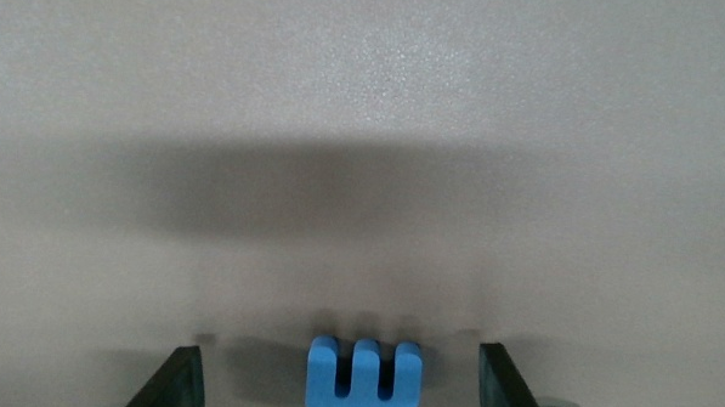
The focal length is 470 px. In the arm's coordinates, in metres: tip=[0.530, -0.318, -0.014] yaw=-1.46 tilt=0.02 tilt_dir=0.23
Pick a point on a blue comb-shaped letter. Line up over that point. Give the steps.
Blue comb-shaped letter: at (390, 406)
Where the gripper would land: (342, 351)
Offset right in the image ≈ 0.016 m
Offset up in the image ≈ -0.010 m
Image right, in the arm's axes = (cos(yaw), sin(yaw)) = (cos(-1.46), sin(-1.46)) = (0.111, -0.994)
Image up, in the arm's axes = (-sin(yaw), cos(yaw)) = (0.994, 0.111)
Move = offset right · image right + offset up · image up = 0.016 · (0.111, -0.994) + (-0.010) · (0.994, 0.111) = (-0.008, -0.017) m
New position = tip + move = (0.530, -0.318) + (-0.008, -0.017) = (0.522, -0.335) m
Distance to move = √((-0.008)² + (-0.017)²) = 0.019 m
Lined up already (within 0.02 m)? 0.019 < 0.02, so yes
